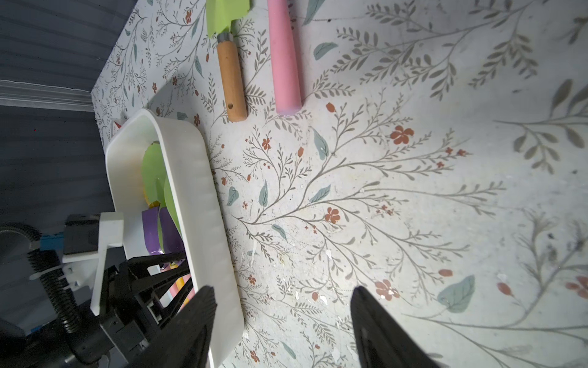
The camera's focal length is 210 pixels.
In the direction the gripper is pointing, how far off is the pale pink handle in centimeters? Just the number. 15.0
Relative to the gripper's current aim, how far over and up or down is the pale pink handle in centimeters? 0.2 left, 8.9 up
